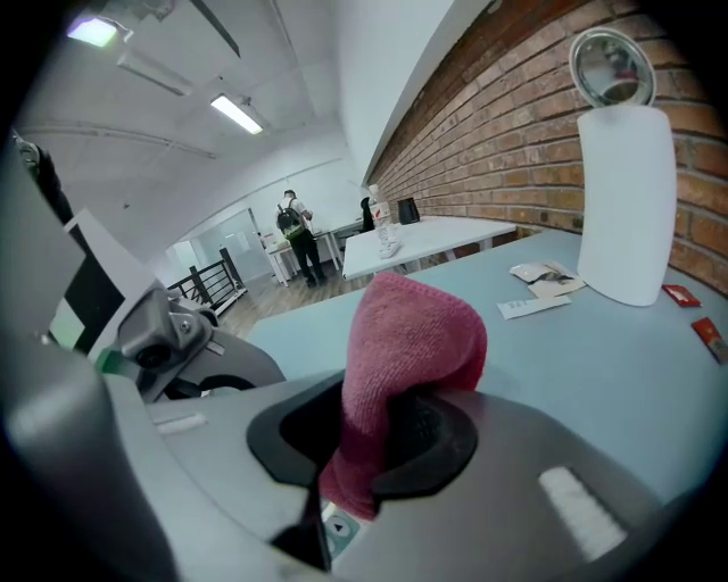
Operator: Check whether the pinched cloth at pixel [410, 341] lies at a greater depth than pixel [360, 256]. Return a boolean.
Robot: false
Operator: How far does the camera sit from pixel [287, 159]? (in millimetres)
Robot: 2993 millimetres
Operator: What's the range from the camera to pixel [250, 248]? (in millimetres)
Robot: 3643 millimetres
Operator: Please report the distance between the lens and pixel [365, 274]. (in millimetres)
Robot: 467 millimetres
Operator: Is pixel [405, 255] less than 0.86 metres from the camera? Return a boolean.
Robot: true
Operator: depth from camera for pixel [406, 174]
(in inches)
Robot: 48.7 inches
